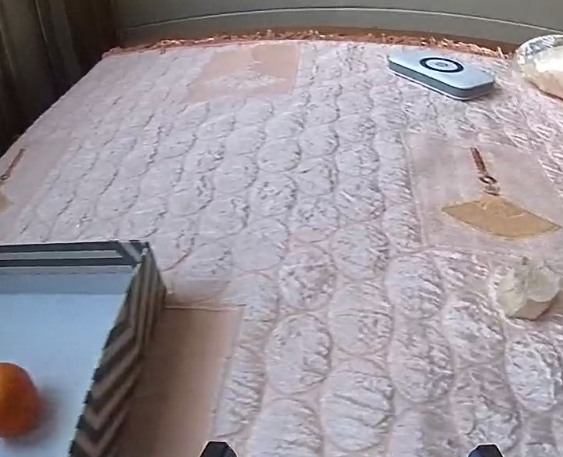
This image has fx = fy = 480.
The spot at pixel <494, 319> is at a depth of 21.7 cm.
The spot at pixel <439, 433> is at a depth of 17.5 cm.
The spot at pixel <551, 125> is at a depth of 37.4 cm.
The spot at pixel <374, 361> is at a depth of 20.6 cm.
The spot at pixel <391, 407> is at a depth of 18.5 cm.
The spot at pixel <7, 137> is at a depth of 57.9 cm.
